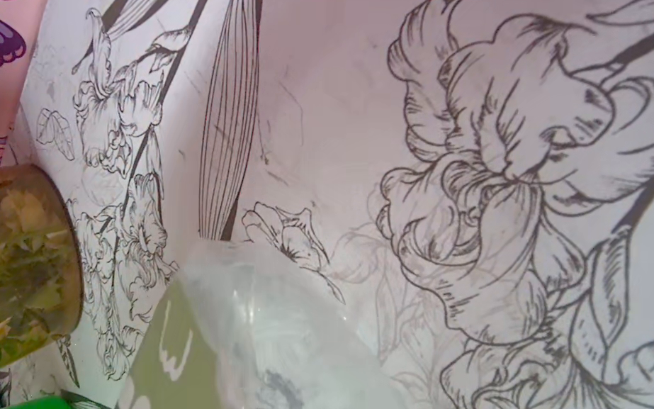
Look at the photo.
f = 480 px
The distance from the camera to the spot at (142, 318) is 0.306 meters.
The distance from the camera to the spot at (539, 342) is 0.164 meters.
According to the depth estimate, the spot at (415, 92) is 0.168 meters from the camera.
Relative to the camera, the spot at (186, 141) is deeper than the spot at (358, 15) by 0.070 meters.
